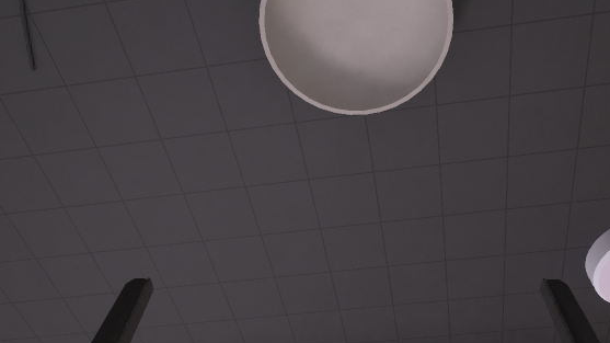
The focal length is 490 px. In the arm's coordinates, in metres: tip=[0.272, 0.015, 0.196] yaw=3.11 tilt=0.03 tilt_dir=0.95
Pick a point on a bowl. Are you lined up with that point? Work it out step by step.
Bowl: at (356, 19)
Where the gripper would land: (353, 11)
Offset right in the image ~ 0.002 m
Offset up in the image ~ -0.005 m
Image right, in the arm's axes = (cos(yaw), sin(yaw)) = (cos(3.11), sin(3.11)) = (-1.000, 0.032)
Image up, in the arm's axes = (-sin(yaw), cos(yaw)) = (-0.032, -1.000)
Move = offset right * image right + offset up * image up = 0.002 * (-1.000, 0.032) + (-0.005) * (-0.032, -1.000) = (-0.002, 0.005) m
New position = tip + move = (0.272, 0.015) + (-0.002, 0.005) = (0.270, 0.020) m
Length of the move = sqrt((-0.002)**2 + 0.005**2) = 0.005 m
Lined up (within 0.02 m)? 0.005 < 0.02, so yes
